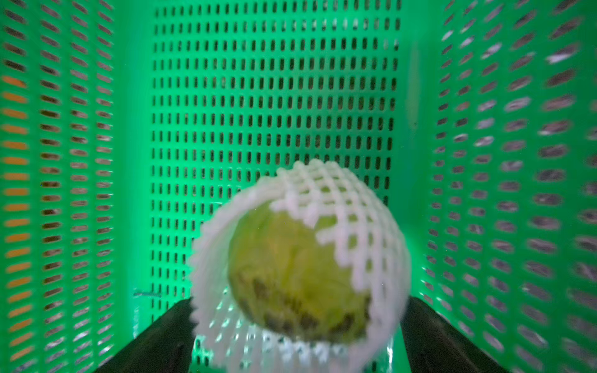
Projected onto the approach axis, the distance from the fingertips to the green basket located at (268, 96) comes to 0.088 metres.
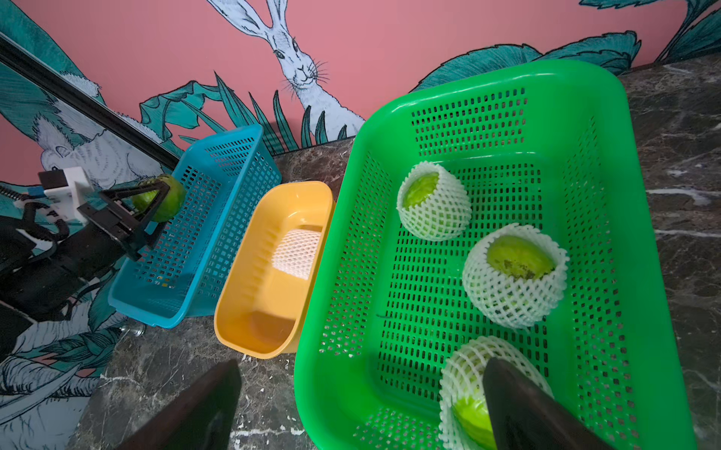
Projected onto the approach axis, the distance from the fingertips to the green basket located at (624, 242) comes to 0.093 metres.
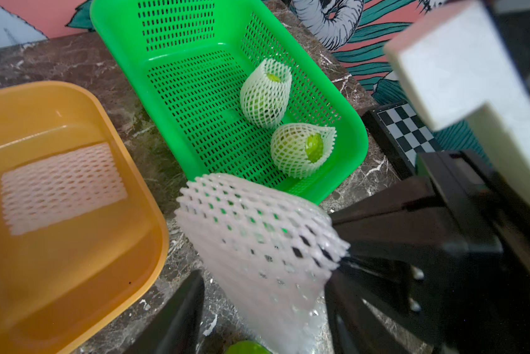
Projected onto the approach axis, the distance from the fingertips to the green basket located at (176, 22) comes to 0.353 metres.
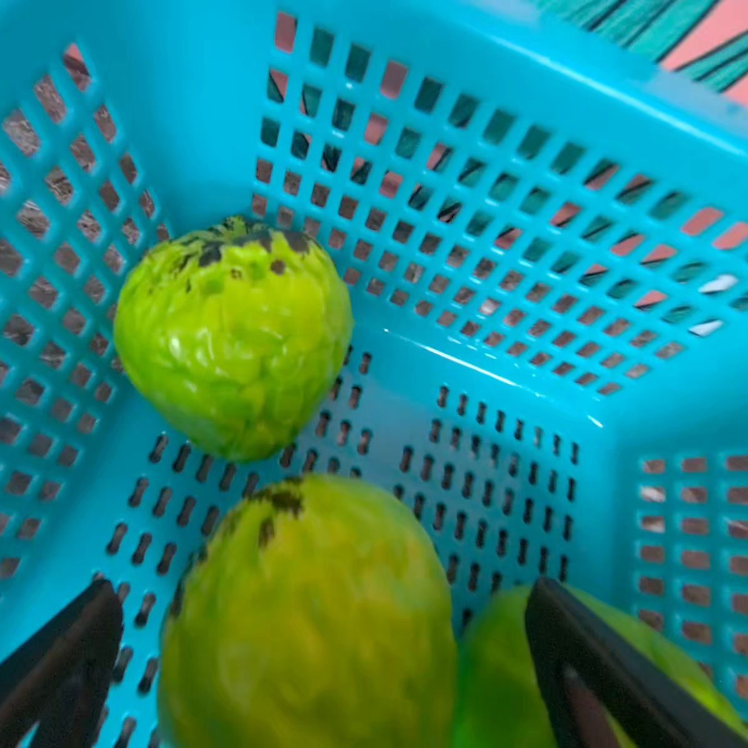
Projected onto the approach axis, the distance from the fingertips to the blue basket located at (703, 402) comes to 0.067 metres.
